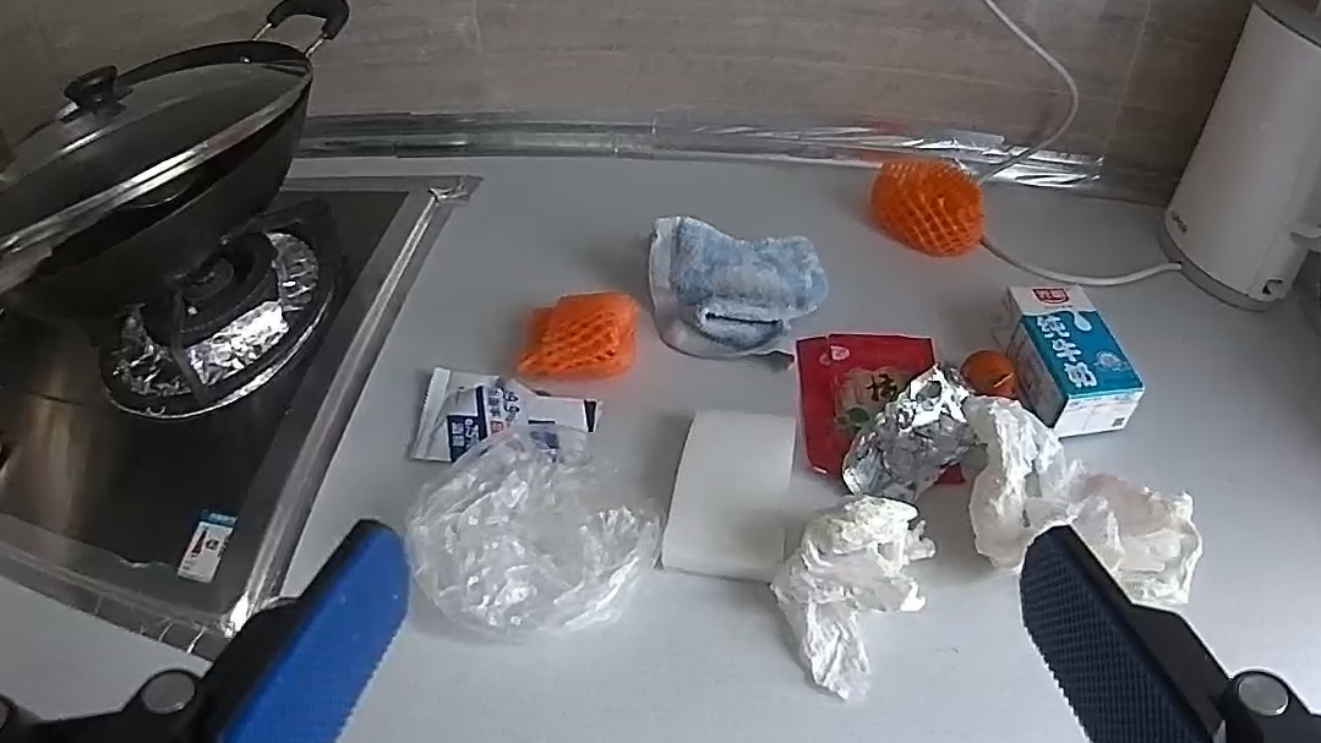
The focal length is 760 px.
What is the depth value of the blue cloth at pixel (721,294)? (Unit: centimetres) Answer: about 50.3 cm
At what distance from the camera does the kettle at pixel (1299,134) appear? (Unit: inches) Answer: about 17.5 in
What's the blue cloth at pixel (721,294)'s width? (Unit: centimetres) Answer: about 7.9 cm
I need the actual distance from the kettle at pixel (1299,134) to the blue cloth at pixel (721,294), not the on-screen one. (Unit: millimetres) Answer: about 477 mm
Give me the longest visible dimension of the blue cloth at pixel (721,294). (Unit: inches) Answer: about 4.5 in
